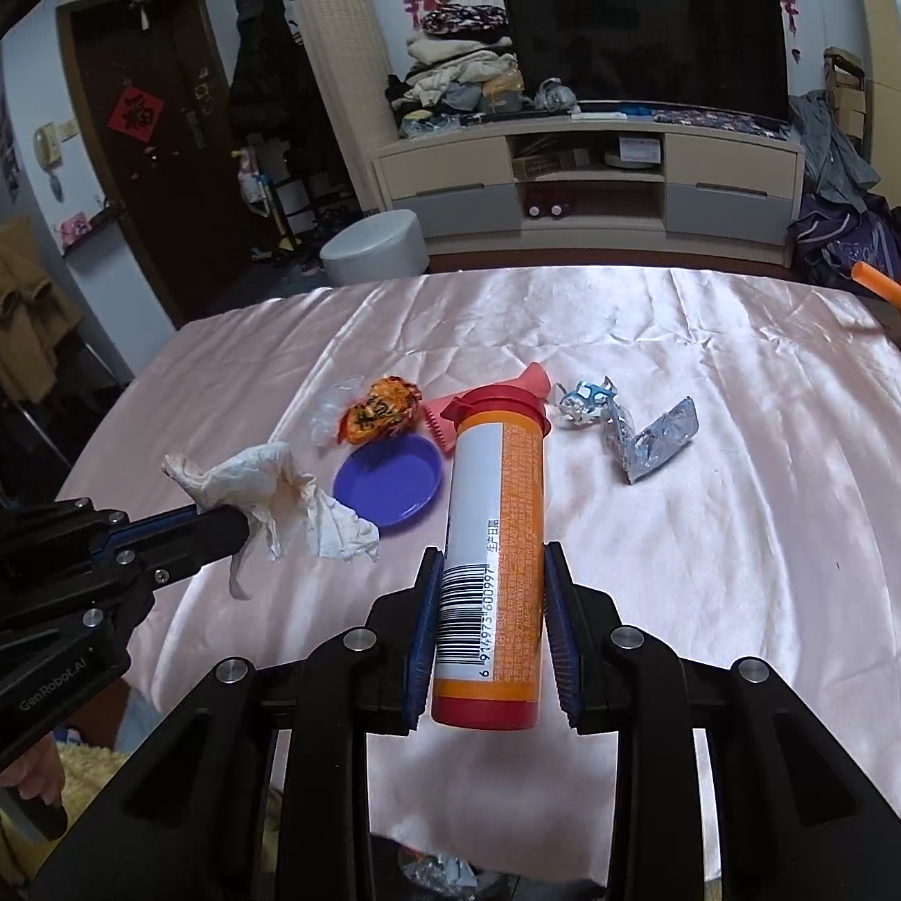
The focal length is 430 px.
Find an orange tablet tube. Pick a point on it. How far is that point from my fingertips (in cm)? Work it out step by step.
Where the fingertips would meet: at (490, 573), depth: about 12.9 cm
Orange tablet tube: at (496, 548), depth: about 10.6 cm
Ahead = object depth - fingertip depth = 10.6 - 12.9 = -2.3 cm
Right of the fingertips: about 0.1 cm
Down from the fingertips: about -1.3 cm
Distance = sqrt(ahead^2 + right^2 + down^2) = sqrt((-2.3)^2 + 0.1^2 + (-1.3)^2) = 2.6 cm
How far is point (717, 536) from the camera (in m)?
0.22
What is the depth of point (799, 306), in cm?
34.5
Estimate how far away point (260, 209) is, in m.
1.72
